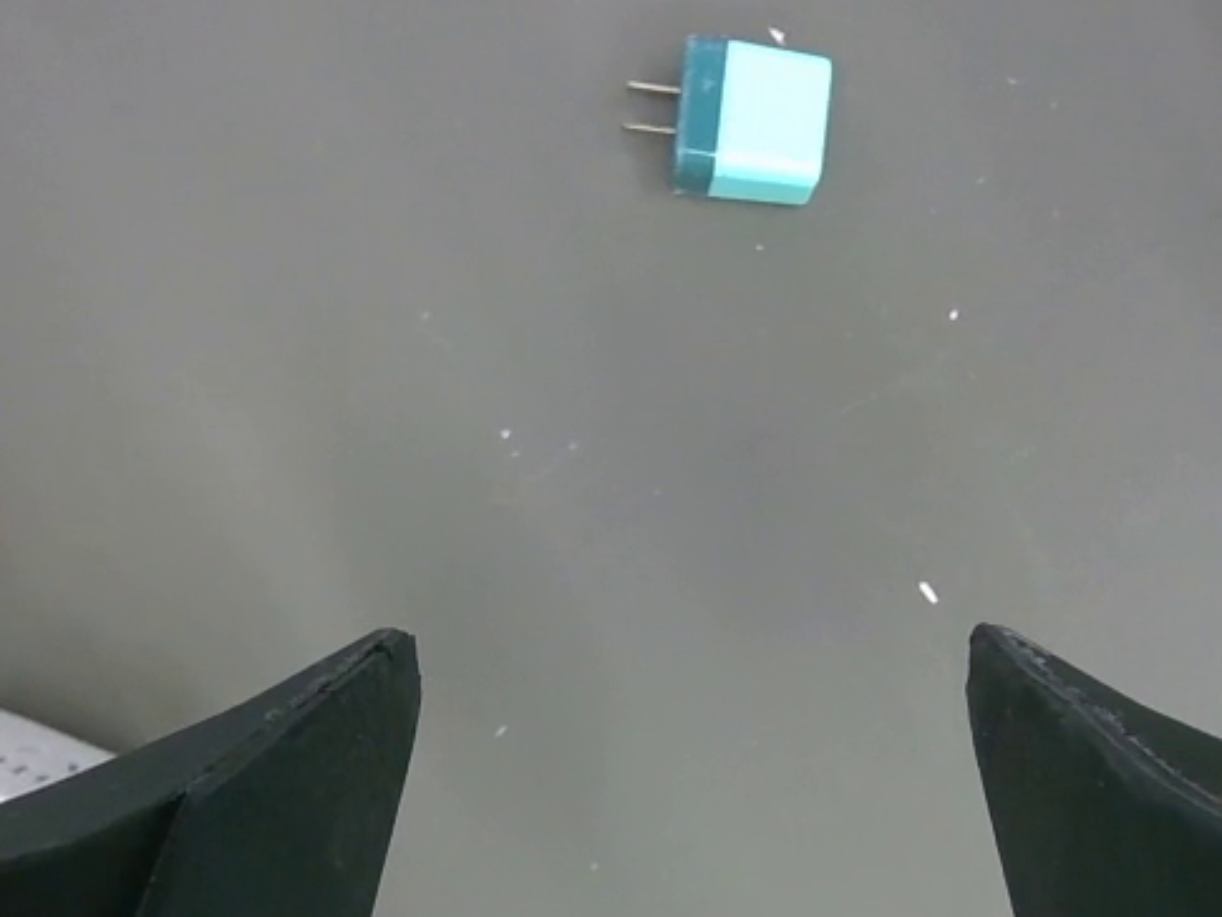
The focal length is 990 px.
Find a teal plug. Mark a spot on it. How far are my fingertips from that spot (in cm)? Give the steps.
Where the fingertips would meet: at (689, 652), depth ≈ 14.9 cm
Teal plug: at (752, 119), depth ≈ 29.0 cm
Forward = object depth − fingertip depth = 29.0 − 14.9 = 14.1 cm
Right of the fingertips ≈ 1.9 cm
Down from the fingertips ≈ -13.9 cm
Total distance = √(forward² + right² + down²) = √(14.1² + 1.9² + (-13.9)²) = 19.9 cm
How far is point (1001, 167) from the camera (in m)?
0.320
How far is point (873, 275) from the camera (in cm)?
31.7
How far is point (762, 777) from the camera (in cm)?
31.2
